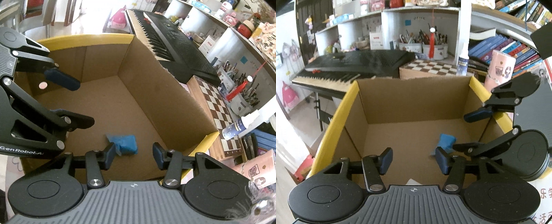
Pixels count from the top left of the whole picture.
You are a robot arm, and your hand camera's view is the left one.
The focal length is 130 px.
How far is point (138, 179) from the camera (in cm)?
19.3
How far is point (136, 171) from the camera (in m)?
0.199
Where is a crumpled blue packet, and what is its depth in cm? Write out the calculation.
Location: (125, 144)
Edge pixels: (121, 155), (122, 135)
Size in the image = sqrt((122 - 121)^2 + (155 - 135)^2) = 20 px
True size: about 3.3 cm
Distance from the camera = focal length * true size / size in the image = 130 * 3.3 / 20 = 21.4 cm
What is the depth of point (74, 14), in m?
1.861
